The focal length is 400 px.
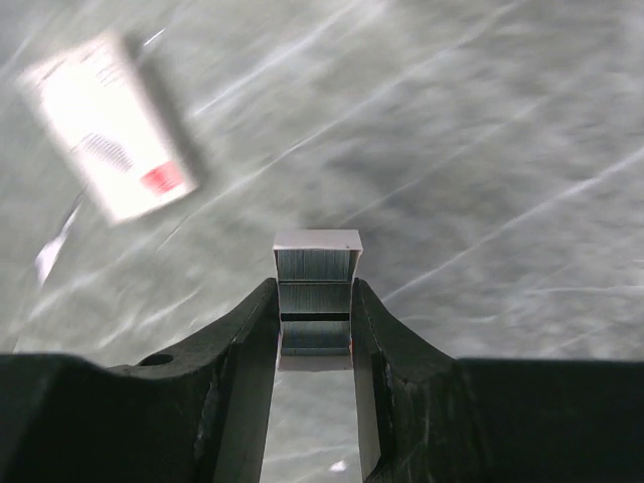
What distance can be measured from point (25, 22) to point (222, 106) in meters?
0.065

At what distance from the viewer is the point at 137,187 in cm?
13.3

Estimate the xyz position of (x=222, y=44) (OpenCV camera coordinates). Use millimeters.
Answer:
(-35, -65, 131)

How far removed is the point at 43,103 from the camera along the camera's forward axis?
121 mm

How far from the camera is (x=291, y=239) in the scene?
0.135 meters

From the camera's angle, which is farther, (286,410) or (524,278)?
(286,410)

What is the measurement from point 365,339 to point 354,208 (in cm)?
7.5

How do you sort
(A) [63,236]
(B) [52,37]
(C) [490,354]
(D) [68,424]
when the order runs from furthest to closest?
(C) [490,354] > (A) [63,236] > (B) [52,37] > (D) [68,424]

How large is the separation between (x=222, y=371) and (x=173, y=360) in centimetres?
1.0

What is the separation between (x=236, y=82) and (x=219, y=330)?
8.7 centimetres

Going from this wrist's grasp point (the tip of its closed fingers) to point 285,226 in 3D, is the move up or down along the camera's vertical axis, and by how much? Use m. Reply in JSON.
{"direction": "up", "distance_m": 0.024}

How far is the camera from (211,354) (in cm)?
7.9

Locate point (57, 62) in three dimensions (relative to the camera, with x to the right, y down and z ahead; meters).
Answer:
(-0.081, -0.053, 0.117)

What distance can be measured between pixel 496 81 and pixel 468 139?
2.2cm

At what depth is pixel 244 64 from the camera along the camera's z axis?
0.134m

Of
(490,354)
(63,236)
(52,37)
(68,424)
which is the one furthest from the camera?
(490,354)

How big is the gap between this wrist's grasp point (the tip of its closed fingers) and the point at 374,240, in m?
0.033

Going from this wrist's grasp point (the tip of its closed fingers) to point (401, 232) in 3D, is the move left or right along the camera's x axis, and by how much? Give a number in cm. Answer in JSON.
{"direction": "right", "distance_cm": 3.5}

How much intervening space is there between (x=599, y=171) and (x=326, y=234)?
0.369 feet

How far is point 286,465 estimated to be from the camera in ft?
0.712

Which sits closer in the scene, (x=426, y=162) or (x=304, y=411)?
(x=426, y=162)

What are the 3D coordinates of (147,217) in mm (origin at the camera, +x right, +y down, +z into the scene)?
(-71, -8, 155)

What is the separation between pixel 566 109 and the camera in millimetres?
145

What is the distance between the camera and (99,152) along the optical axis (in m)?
0.128

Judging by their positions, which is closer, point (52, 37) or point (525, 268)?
point (52, 37)

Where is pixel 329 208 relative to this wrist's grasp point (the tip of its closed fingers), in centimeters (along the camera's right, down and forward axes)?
(0.5, -3.1, 0.8)

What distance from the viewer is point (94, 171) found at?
13.0 cm
